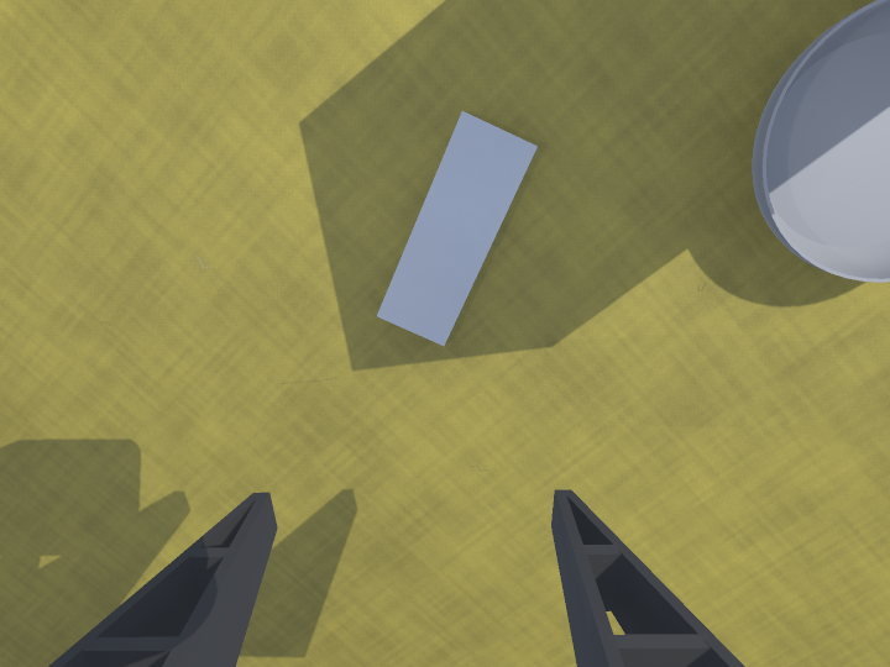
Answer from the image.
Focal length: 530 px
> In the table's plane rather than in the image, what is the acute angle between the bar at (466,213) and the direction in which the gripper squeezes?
65 degrees
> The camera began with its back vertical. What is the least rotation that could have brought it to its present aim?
73 degrees
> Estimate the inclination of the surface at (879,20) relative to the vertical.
37 degrees
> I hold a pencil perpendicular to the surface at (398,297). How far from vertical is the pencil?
0 degrees
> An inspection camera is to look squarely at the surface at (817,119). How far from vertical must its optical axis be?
0 degrees
